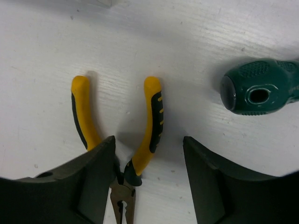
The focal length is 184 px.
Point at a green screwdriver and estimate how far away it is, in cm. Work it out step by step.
Pixel: (259, 86)
Endpoints: (259, 59), (259, 115)
Span in pixels = 115 - 59 = 56 px
Physical span: about 3.2 cm
Depth = focal length * physical span / span in pixels = 184 * 3.2 / 56 = 10.5 cm
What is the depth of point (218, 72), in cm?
12.8
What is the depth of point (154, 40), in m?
0.13
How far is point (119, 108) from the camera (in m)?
0.15
